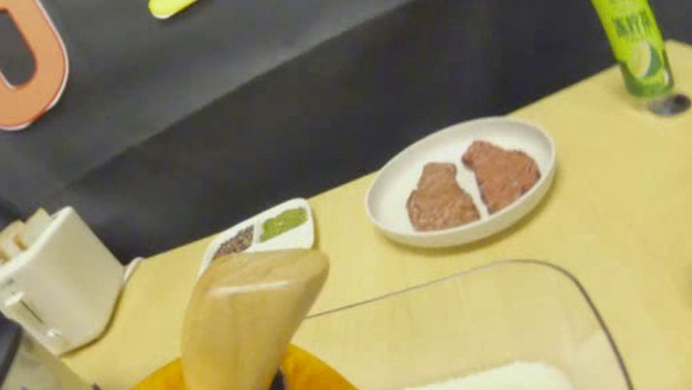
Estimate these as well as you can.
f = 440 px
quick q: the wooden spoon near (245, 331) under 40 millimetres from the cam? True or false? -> false
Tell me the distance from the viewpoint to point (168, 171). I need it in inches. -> roughly 26.7 inches
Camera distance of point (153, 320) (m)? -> roughly 0.475 metres
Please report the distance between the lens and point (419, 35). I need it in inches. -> roughly 23.6 inches
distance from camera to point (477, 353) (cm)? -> roughly 27.2 centimetres
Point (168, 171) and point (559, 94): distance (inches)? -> roughly 25.3 inches
